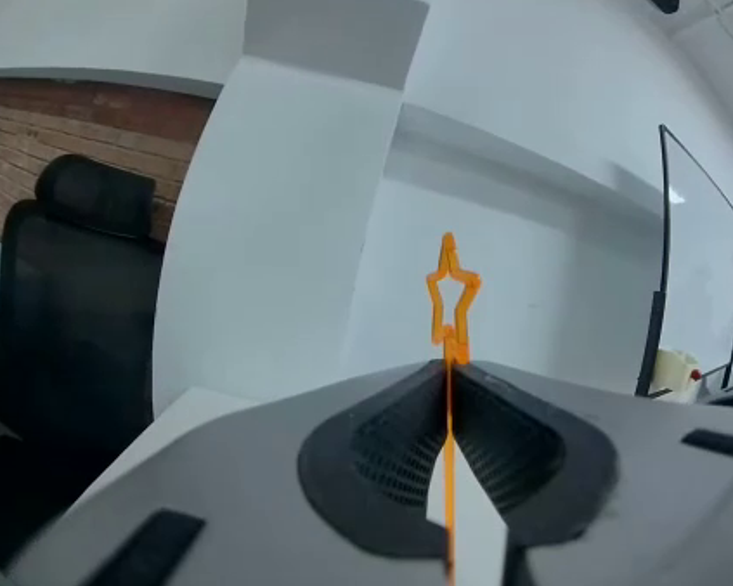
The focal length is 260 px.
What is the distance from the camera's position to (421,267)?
0.716 m

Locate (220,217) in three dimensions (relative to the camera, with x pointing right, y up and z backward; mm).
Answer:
(-292, 135, -498)

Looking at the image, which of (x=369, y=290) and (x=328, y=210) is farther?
(x=369, y=290)

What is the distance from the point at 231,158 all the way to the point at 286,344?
381 millimetres

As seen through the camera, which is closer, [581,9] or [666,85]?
[581,9]

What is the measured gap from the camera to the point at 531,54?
1.588 ft

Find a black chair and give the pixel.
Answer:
(77, 297)

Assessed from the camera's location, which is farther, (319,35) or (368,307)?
(368,307)

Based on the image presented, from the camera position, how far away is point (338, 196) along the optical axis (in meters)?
0.503

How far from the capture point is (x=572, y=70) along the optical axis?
0.492 m

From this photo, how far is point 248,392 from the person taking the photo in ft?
1.772

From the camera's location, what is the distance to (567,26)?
1.512ft

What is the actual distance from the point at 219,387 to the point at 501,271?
0.785 metres

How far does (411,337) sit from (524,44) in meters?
0.990

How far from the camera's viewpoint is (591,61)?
0.484 metres

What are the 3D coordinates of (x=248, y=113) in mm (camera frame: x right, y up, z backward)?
(-270, 356, -473)

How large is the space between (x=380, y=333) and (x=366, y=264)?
0.631 feet

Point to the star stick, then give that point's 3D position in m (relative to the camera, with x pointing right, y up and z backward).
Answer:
(453, 290), at (0.244, 0.002, -0.723)

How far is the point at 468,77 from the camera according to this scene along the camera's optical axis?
19.50 inches
